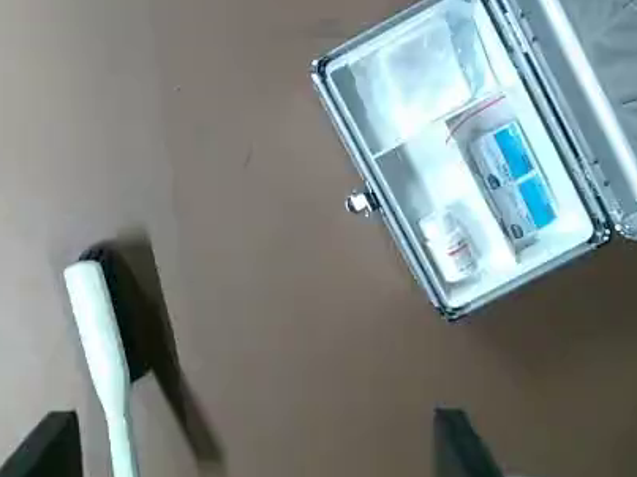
Q1. What is the lateral distance, with direction, from the gripper tips to the small white bottle at (446,237) in cm?
A1. 13.6 centimetres right

Q2. Depth to the small white bottle at (446,237), please. Use cm.
A2. 52.6 centimetres

